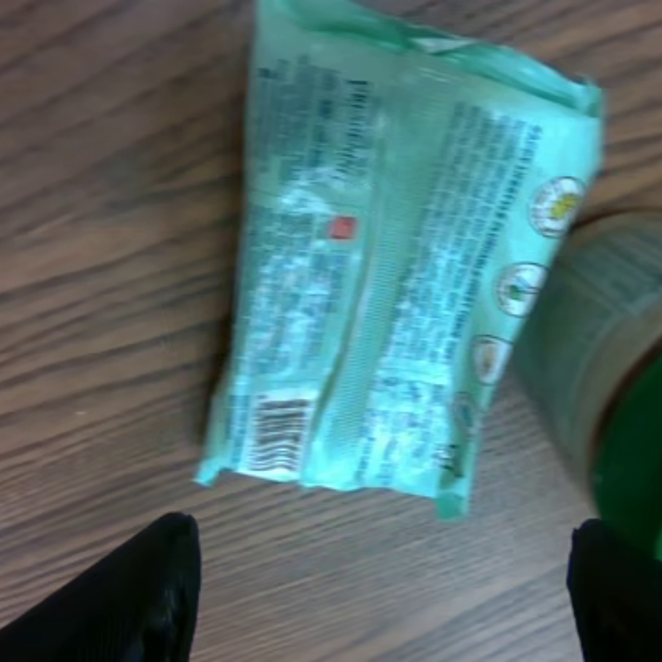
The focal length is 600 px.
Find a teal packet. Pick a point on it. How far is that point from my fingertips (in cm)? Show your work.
Where the fingertips would meet: at (389, 547), depth ≈ 9.5 cm
Teal packet: at (422, 166), depth ≈ 11.8 cm
Forward = object depth - fingertip depth = 11.8 - 9.5 = 2.3 cm
Right of the fingertips ≈ 0.6 cm
Down from the fingertips ≈ -6.7 cm
Straight-line distance = √(forward² + right² + down²) = √(2.3² + 0.6² + (-6.7)²) = 7.1 cm
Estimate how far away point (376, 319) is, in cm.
13.6
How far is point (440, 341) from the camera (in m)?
0.141
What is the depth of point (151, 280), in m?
0.149
